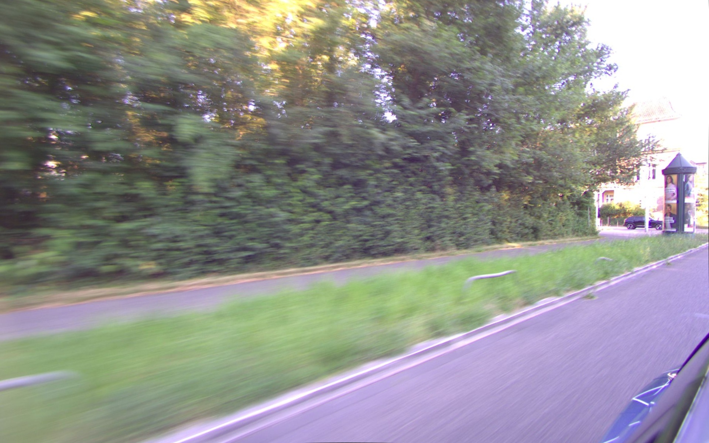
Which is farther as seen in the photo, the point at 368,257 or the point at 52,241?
the point at 368,257

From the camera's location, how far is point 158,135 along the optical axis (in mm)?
7038

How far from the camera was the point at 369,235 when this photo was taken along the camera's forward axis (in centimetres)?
1044

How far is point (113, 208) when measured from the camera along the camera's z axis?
22.6ft

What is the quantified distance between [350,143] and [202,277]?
183 inches

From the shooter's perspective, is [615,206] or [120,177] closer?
[120,177]

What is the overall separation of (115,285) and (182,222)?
166cm

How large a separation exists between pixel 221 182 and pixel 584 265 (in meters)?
7.79

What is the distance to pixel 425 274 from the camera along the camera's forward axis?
24.1 ft

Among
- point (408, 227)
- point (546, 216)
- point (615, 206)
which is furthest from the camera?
point (615, 206)

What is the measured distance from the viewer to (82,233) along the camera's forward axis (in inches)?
265

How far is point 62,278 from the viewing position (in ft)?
21.8

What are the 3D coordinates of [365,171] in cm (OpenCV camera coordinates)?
(43, -118, 983)

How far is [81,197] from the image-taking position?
6.54 metres

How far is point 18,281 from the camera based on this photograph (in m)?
6.12

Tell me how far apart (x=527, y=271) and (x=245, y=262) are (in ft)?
19.6

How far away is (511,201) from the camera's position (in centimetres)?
1676

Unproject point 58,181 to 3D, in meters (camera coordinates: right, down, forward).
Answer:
(-4.92, -0.59, 6.19)

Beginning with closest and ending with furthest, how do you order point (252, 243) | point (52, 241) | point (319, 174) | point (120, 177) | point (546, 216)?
point (52, 241)
point (120, 177)
point (252, 243)
point (319, 174)
point (546, 216)

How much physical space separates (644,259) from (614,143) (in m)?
15.8

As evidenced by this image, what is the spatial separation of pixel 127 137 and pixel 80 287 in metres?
2.83

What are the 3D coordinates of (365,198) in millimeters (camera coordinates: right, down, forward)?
(447, -516, 10396)

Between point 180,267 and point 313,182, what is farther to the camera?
point 313,182
